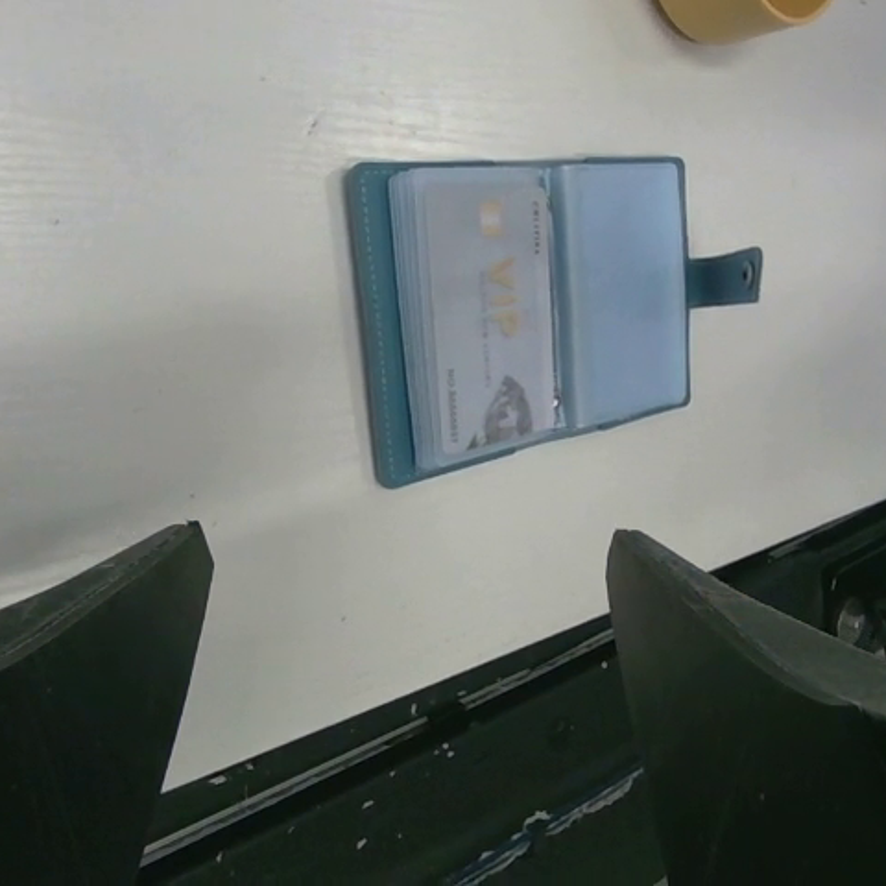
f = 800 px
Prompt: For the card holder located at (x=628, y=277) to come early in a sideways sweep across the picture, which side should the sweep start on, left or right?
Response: Right.

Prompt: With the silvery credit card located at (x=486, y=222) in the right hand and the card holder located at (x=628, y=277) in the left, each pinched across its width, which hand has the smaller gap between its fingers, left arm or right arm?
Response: Right arm.

